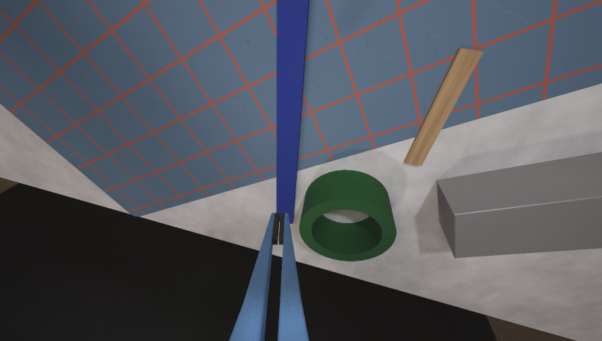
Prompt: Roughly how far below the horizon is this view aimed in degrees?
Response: 52°

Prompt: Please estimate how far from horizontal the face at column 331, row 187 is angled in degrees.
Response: 90°

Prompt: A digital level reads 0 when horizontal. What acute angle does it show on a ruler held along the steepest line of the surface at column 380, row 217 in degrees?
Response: 0°

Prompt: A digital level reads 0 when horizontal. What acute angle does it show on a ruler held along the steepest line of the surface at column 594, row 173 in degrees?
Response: 90°

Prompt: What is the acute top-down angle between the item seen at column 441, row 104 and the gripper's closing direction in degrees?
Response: 84°

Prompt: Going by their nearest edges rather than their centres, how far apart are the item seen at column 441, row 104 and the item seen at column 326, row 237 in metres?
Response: 0.036 metres

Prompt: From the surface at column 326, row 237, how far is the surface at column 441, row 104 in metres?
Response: 0.189 metres

